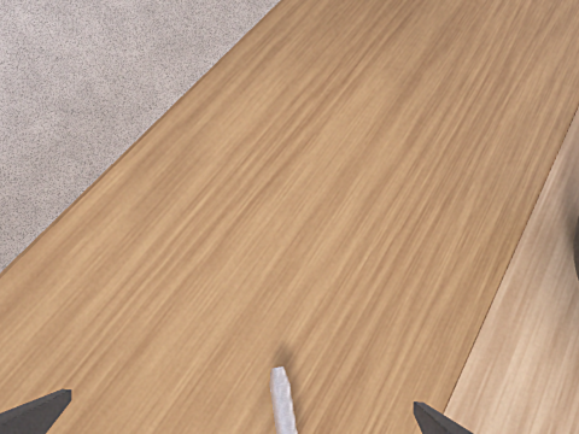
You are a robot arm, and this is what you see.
[request] tcp to the plug along the approach axis, how far
In centimeters, please. Answer in JSON.
[reply] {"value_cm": 6.3}
[request] Gripper tips nearest to the point at [450, 42] or the point at [279, 210]? Answer in JSON.
[reply] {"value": "point at [279, 210]"}
[request] how much to move the arm left or right and up or down so it lines up with the plug
In centimeters, please. Answer in JSON. Use signs: + is left and down.
[reply] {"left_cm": -1.2, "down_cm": 2.5}
